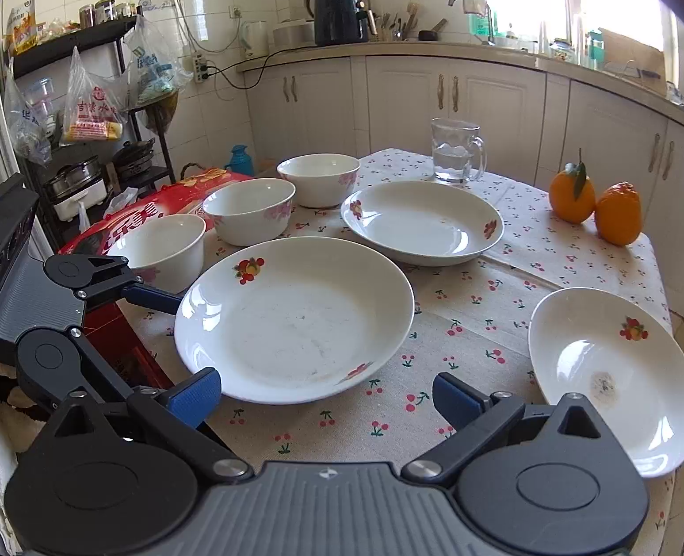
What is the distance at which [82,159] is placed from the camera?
107.5 centimetres

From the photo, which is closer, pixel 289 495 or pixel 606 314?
pixel 289 495

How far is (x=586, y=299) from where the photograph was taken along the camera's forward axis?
23.2 centimetres

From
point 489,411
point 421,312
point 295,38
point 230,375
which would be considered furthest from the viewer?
point 295,38

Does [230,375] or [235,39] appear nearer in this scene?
[230,375]

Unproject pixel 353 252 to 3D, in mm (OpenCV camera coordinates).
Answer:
(10, -23, 294)

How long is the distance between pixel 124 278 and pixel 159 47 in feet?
4.029

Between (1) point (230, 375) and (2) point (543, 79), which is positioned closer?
(1) point (230, 375)

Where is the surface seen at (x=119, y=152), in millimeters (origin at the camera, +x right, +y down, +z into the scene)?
(-994, -585, 1161)

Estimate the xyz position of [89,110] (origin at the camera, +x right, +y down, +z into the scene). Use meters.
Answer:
(-0.892, -0.622, 0.804)

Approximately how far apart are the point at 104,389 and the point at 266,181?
318 mm

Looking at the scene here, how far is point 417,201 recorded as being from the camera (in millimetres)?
411

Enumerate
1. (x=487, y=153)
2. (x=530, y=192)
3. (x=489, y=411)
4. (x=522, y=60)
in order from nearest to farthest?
(x=489, y=411) < (x=530, y=192) < (x=522, y=60) < (x=487, y=153)

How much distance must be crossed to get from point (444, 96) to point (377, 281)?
113.4cm

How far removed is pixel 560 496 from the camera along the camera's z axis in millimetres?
40

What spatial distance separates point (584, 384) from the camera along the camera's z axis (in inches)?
7.36

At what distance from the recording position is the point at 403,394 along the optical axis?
0.680 feet

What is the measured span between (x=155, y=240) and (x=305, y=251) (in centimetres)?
17.7

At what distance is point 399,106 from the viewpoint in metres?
1.229

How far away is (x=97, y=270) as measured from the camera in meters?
0.201

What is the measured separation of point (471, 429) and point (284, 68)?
5.881 ft

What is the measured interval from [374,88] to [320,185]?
3.655ft

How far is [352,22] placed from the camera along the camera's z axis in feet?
3.776
